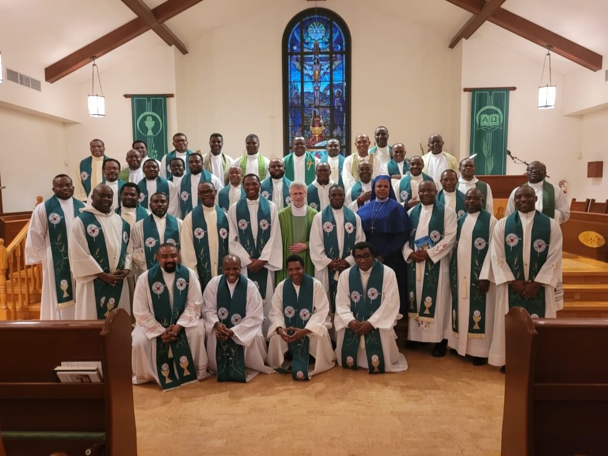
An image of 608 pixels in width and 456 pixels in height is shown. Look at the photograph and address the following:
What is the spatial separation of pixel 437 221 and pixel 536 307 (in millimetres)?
1334

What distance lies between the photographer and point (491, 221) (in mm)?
4984

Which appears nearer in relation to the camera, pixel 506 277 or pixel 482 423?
pixel 482 423

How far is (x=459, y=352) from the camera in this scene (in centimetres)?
502

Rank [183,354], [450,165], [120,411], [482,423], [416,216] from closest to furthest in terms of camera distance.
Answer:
[120,411] → [482,423] → [183,354] → [416,216] → [450,165]

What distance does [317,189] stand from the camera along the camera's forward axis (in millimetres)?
6254

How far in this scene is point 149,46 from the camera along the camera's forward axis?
438 inches

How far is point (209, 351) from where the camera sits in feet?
15.5

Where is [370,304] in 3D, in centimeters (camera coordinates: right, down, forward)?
(69, 80, 479)

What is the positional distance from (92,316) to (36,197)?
7.28 metres

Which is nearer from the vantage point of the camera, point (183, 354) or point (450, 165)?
point (183, 354)

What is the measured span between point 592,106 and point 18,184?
12.7 metres

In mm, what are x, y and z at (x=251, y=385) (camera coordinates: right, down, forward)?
(-509, 1521, 4426)

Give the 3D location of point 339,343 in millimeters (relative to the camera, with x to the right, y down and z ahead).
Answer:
(375, 1226, 4852)

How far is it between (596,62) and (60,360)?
11347 mm

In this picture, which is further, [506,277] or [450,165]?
[450,165]

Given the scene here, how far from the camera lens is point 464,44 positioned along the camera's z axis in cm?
1100

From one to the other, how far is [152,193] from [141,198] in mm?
170

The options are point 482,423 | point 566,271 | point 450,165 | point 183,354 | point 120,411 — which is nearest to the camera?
point 120,411

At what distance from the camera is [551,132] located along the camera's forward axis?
446 inches

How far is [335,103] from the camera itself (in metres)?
12.2

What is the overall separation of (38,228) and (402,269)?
13.5 feet

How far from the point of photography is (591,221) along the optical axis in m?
7.32
